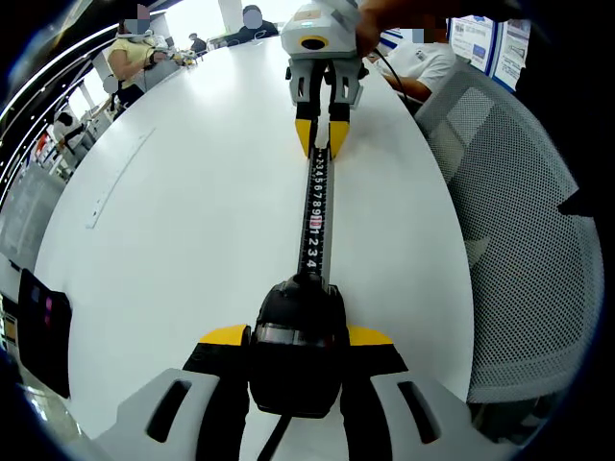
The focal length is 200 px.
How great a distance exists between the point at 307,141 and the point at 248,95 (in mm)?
273

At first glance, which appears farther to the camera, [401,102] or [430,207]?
[401,102]

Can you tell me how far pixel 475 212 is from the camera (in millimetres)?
191

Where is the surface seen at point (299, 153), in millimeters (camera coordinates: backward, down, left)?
(-250, -105, 4)

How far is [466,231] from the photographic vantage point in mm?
202

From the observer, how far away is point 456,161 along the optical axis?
226 mm

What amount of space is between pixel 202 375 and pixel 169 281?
0.527ft

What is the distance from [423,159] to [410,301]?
0.195 meters

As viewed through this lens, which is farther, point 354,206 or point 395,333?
point 354,206

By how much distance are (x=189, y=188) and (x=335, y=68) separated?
23.7 cm

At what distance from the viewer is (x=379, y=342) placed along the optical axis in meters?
0.084

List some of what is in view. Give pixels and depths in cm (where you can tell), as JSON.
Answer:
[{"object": "blade", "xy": [315, 216], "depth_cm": 19.8}, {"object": "mesh chair", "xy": [519, 240]}, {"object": "case", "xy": [297, 341], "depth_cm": 7.5}]

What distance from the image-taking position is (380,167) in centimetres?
23.0

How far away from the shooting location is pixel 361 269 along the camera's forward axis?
0.175 m

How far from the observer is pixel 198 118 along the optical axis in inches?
13.47

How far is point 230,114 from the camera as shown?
327 mm

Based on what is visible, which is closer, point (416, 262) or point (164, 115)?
point (416, 262)

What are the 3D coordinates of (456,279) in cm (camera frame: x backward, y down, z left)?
(-16.0, 4.6, -15.7)
